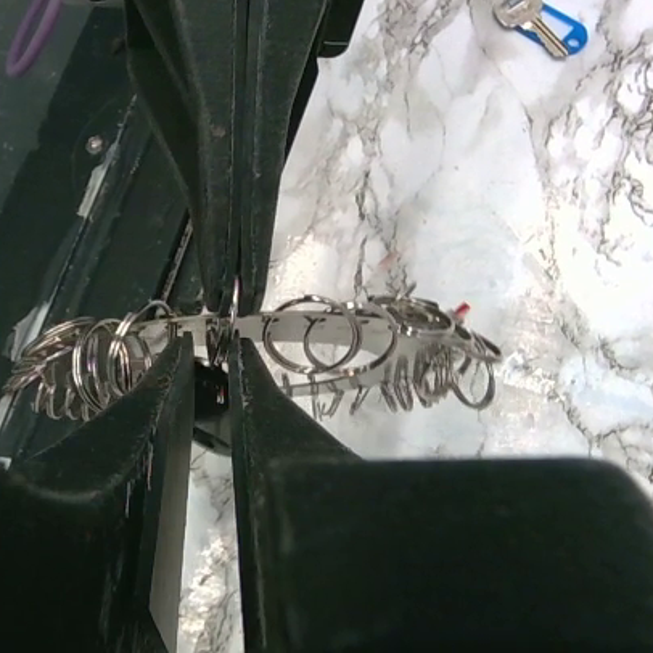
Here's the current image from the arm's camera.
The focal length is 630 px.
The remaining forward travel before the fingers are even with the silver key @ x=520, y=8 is 27.4 centimetres.
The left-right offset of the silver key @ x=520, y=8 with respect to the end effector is 17.5 centimetres right.
